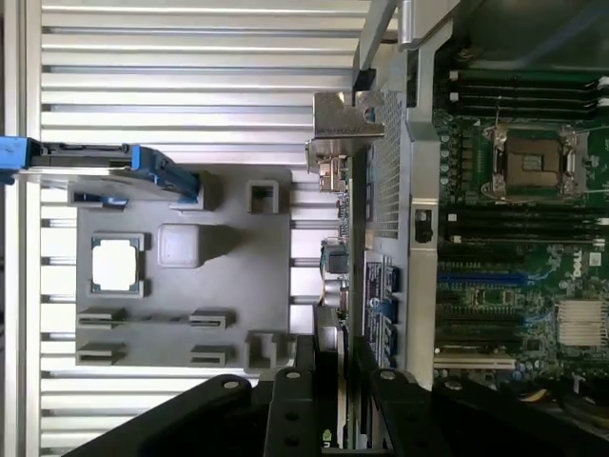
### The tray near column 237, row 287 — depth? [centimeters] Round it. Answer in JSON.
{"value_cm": 38}

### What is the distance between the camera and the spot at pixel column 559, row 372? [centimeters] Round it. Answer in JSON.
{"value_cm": 37}

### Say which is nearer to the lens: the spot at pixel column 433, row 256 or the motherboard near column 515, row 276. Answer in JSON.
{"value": "spot at pixel column 433, row 256"}

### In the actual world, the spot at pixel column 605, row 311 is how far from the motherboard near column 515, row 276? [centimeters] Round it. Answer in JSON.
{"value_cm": 10}

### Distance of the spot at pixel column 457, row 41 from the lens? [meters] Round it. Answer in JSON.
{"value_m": 0.32}

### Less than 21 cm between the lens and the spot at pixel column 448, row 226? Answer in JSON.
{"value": false}

